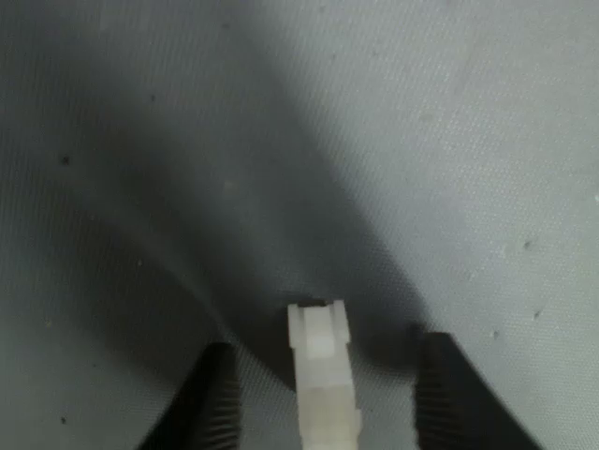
[request] Guess how far the white terminal located at [321, 366] is from the lens. No need to be exact.
[reply] Roughly 100 mm.
[request] The spot at pixel [98, 421]: how much farther than the spot at pixel [143, 207]? No need to be exact.
[reply] Roughly 20 mm.
[request] depth of the spot at pixel [88, 72]
No need to be exact.
[reply] Roughly 94 mm.
[request] whats closer to the camera the spot at pixel [532, 352] or the spot at pixel [483, 27]
[reply] The spot at pixel [483, 27].
[request] Judge whether the spot at pixel [221, 341] lies more than 65 mm away from the camera.
[reply] Yes.
[request] So how far away from us is the spot at pixel [38, 176] in this picture? No need to be exact.
[reply] Roughly 101 mm.
[request] Tell me how far it is between the white terminal located at [321, 366] and the spot at pixel [483, 27]. No need to be exact.
[reply] Roughly 62 mm.
